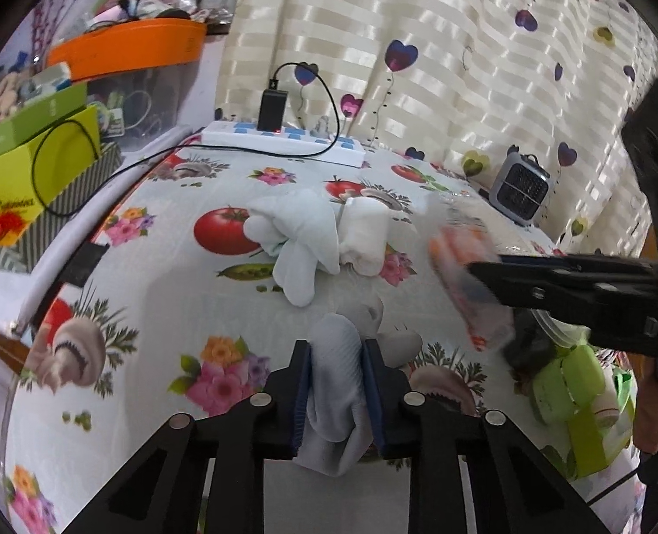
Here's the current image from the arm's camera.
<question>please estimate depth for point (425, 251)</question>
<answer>0.270 m</answer>
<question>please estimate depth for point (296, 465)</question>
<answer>0.107 m</answer>
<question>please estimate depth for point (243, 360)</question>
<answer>0.143 m</answer>
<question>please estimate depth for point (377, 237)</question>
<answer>0.232 m</answer>
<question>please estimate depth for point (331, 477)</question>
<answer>0.105 m</answer>
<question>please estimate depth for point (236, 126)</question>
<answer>0.373 m</answer>
